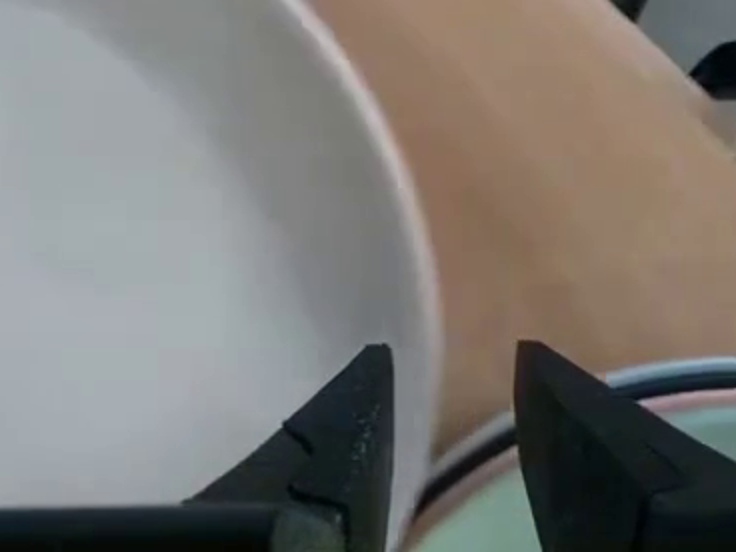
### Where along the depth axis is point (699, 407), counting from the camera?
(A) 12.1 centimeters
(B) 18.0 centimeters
(A) 12.1 centimeters

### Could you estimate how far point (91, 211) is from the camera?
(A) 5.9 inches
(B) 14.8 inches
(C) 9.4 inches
(A) 5.9 inches

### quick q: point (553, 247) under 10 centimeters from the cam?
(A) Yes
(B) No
(B) No

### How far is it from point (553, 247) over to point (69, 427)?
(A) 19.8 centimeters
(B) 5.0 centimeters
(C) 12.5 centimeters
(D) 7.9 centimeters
(C) 12.5 centimeters

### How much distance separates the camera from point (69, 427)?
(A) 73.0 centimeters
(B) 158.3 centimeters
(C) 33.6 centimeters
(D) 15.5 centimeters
(D) 15.5 centimeters

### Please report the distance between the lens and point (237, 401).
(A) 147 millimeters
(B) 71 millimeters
(A) 147 millimeters

